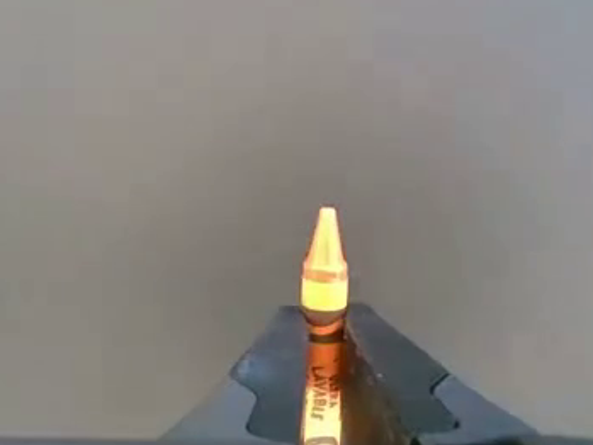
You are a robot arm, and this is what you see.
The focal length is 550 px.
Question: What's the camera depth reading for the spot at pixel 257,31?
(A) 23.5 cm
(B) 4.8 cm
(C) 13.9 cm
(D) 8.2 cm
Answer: C

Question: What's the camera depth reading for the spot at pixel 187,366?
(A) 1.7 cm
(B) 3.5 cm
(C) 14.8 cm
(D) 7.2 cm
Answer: C

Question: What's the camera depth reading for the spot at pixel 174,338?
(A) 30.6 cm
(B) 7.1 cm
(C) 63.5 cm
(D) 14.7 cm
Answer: D

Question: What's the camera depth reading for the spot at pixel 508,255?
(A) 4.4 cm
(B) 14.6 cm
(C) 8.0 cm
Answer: B

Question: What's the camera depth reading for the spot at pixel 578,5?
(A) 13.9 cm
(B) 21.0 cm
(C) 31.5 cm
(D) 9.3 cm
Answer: A

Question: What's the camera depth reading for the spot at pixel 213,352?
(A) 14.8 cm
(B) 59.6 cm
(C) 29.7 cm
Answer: A

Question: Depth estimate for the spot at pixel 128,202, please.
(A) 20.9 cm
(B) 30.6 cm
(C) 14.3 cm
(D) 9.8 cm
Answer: C

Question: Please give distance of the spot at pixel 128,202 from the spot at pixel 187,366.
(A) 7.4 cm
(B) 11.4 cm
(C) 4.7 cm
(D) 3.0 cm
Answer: C

